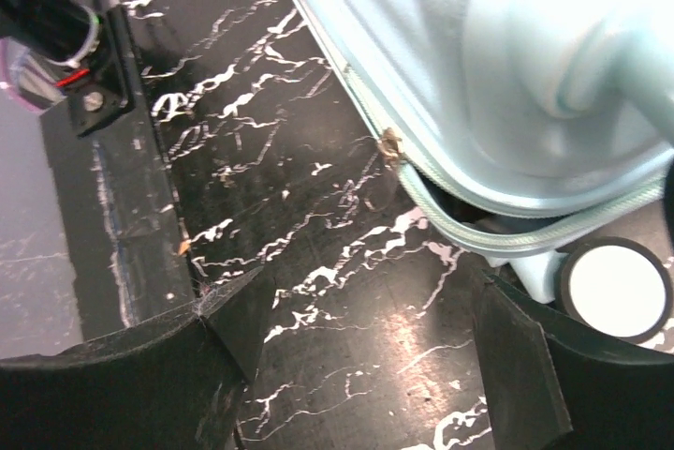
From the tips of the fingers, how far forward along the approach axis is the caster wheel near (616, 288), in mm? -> Something like 26 mm.
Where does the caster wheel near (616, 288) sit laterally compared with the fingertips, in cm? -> Maybe 12.4 cm right.
